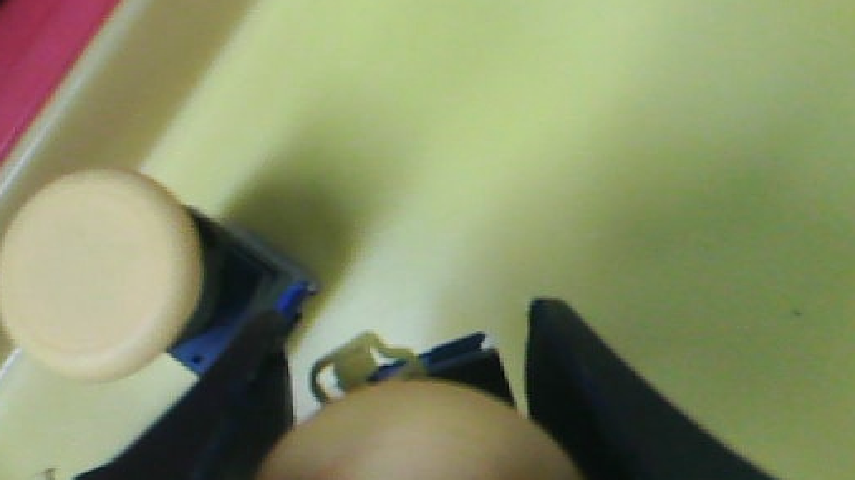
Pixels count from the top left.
Is the yellow button located at (98,273) more than 20 millimeters wide, edge to edge? Reply YES or NO.
Answer: YES
